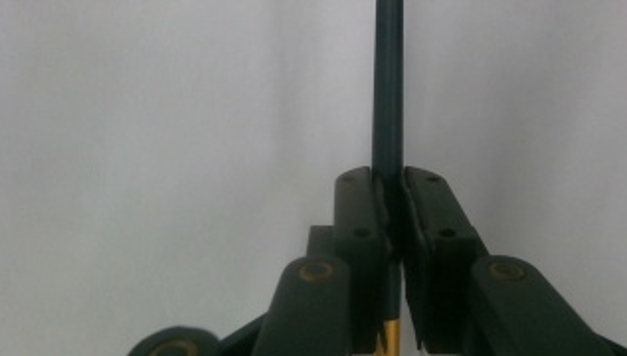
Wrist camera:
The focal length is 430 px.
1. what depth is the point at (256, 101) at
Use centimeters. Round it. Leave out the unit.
14
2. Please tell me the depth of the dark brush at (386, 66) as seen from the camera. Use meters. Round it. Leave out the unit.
0.09
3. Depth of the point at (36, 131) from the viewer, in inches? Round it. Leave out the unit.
6
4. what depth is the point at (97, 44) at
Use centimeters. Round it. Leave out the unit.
14
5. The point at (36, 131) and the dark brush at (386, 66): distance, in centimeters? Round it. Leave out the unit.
12
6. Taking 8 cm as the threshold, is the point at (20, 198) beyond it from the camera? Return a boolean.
True
